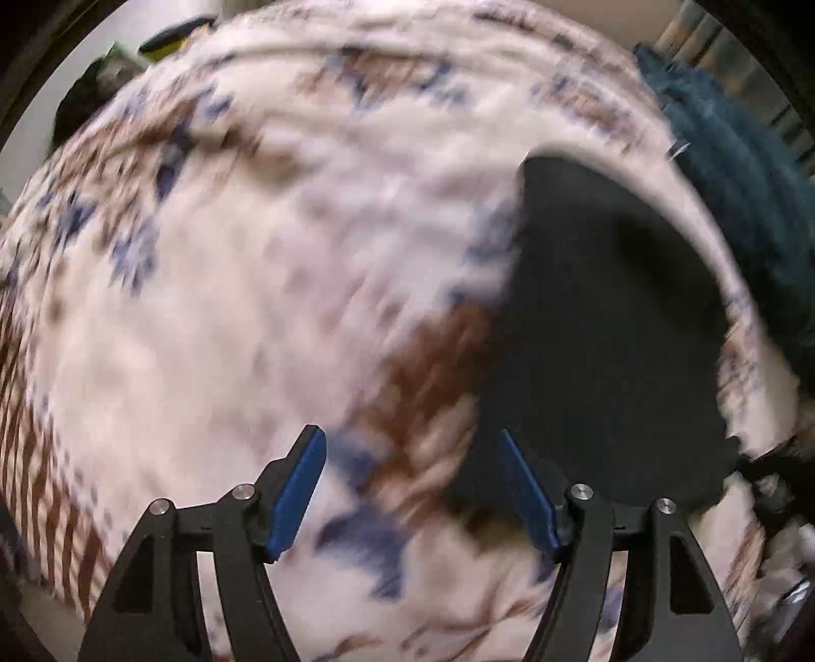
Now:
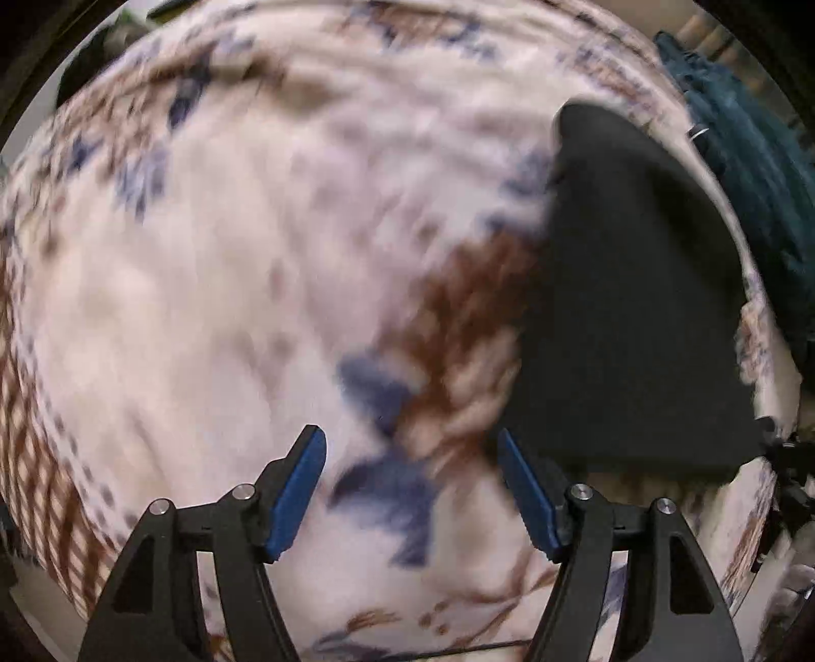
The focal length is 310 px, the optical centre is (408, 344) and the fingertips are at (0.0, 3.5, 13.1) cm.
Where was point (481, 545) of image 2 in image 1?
[450, 581]
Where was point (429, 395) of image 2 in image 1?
[395, 461]
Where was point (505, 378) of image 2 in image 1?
[464, 439]
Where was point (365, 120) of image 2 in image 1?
[334, 196]
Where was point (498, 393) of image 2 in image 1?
[458, 454]
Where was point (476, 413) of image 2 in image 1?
[437, 473]
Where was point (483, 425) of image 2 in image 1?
[443, 483]
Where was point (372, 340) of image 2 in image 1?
[344, 415]
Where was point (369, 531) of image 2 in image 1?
[350, 571]
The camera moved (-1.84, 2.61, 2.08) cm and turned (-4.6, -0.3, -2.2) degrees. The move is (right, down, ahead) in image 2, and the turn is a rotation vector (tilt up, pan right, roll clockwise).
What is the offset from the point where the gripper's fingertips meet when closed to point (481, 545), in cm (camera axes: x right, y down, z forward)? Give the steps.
In image 1: (450, 581)
Lens distortion: too large to triangulate
Depth ≈ 13.5 cm
Right of the camera ≈ 3.8 cm
Down from the camera ≈ 10.6 cm
From the fingertips = (right, down, depth) - fingertips = (3.8, 10.6, 13.5) - (0.0, 3.5, 13.1) = (3.8, 7.1, 0.4) cm
Between the fingers? no
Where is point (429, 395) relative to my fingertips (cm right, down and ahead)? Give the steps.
In image 1: (395, 461)
Lens distortion: too large to triangulate
Depth ≈ 14.2 cm
Right of the camera = (x - centre x) × depth / focal length = (429 - 408) × 14.2 / 310 = 1.0 cm
Down from the camera = (y - centre y) × depth / focal length = (395 - 344) × 14.2 / 310 = 2.3 cm
From the fingertips = (right, down, depth) - fingertips = (1.0, 2.3, 14.2) - (0.0, 3.5, 13.1) = (1.0, -1.2, 1.1) cm
Between the fingers? maybe
